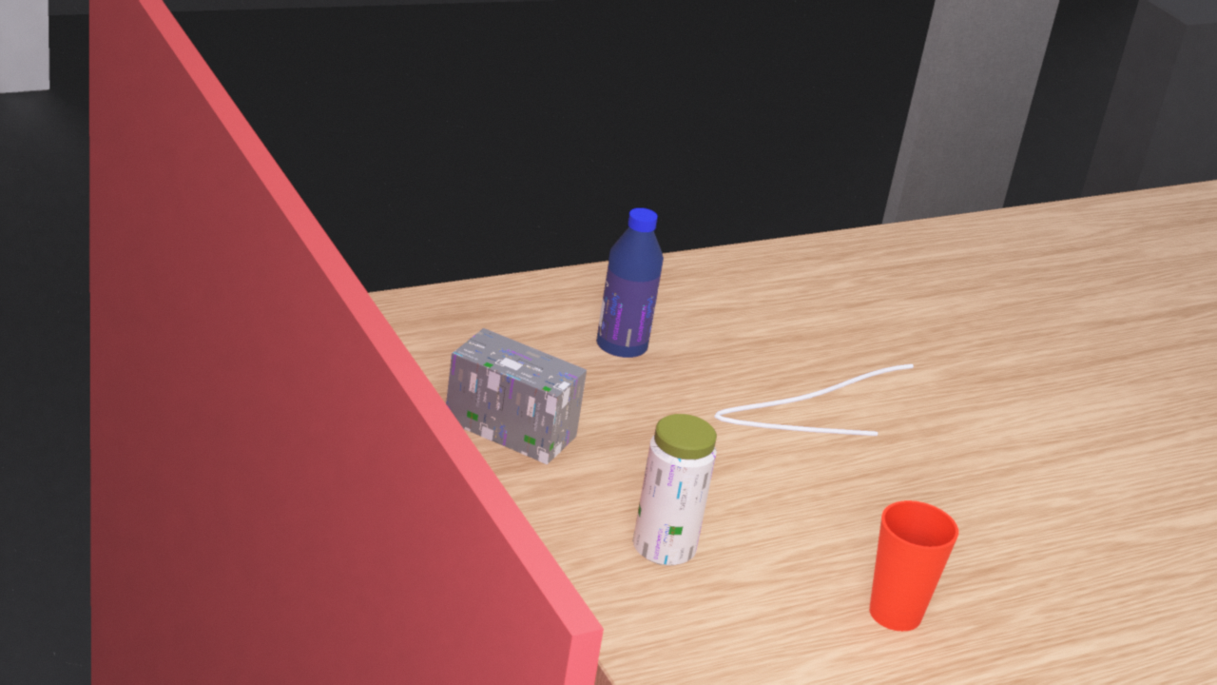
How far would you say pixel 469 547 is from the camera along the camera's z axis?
123.0 cm

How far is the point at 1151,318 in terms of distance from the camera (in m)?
2.449

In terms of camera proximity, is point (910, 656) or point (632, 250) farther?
point (632, 250)

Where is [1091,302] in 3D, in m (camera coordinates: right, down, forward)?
(0.604, -0.050, 2.464)

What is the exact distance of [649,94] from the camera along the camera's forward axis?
4856 mm

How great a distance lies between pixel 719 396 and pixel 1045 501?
366 millimetres

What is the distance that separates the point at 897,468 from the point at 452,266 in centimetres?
204.7

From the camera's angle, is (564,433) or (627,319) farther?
(627,319)

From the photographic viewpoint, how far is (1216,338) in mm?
2429

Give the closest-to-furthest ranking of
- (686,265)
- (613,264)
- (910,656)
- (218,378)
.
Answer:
(218,378), (910,656), (613,264), (686,265)

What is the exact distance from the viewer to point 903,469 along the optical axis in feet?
6.868

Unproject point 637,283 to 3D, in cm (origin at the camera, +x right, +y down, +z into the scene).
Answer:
(3.2, -6.4, 215.4)

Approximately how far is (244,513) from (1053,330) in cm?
112.0

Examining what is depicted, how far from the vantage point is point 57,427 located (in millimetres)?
3381

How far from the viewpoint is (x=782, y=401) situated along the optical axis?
2.165 m

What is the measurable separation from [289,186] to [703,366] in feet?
2.633

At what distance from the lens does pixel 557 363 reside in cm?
201.7
